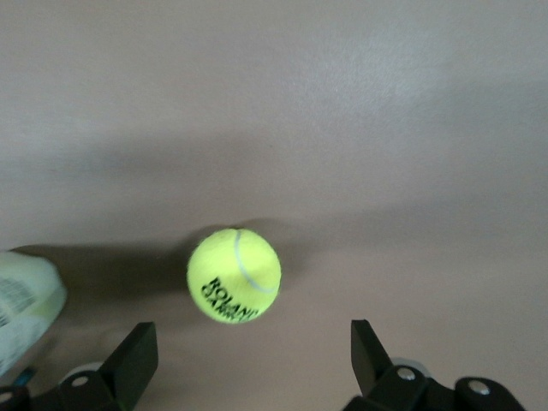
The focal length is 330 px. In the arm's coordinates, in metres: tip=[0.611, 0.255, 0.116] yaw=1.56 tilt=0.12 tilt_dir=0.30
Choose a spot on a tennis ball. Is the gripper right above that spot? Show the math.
Tennis ball: pixel (235, 270)
Going straight down, the gripper lands at: (255, 274)
Offset right in the image: about -0.014 m
Offset up in the image: about 0.004 m
Image right, in the arm's axes = (cos(yaw), sin(yaw)) = (cos(1.56), sin(1.56)) = (0.011, 1.000)
Image up, in the arm's axes = (-sin(yaw), cos(yaw)) = (-1.000, 0.011)
Move = offset right * image right + offset up * image up = -0.014 * (0.011, 1.000) + 0.004 * (-1.000, 0.011) = (-0.004, -0.014) m
Target = tip + move = (0.611, 0.255) + (-0.004, -0.014) = (0.607, 0.241) m
Distance to move = sqrt((-0.004)^2 + (-0.014)^2) = 0.015 m
Lined up (within 0.02 m)? 0.015 < 0.02, so yes
